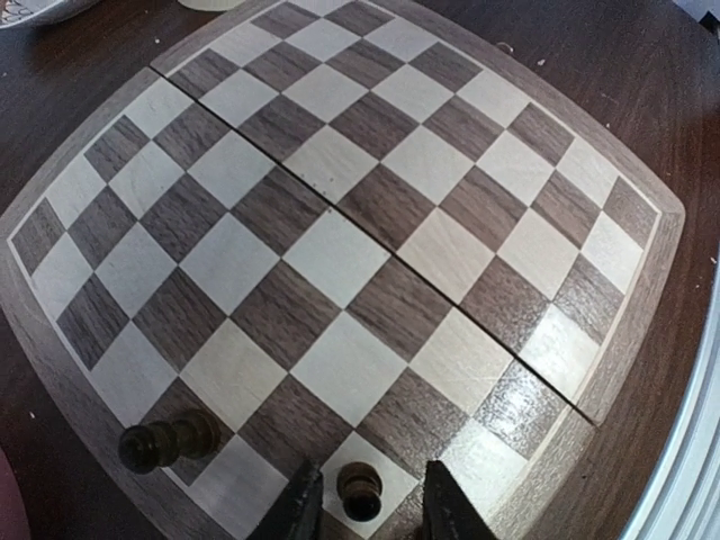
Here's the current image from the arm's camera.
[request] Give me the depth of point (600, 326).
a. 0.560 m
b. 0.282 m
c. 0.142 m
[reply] c.
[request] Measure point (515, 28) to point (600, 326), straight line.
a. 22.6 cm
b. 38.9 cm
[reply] a.
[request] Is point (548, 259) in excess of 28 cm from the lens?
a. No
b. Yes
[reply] a.
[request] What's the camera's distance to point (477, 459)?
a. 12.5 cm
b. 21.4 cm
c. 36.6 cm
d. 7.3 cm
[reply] a.
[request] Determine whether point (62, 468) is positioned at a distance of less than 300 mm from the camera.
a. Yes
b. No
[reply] a.
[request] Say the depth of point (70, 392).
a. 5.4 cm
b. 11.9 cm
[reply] b.
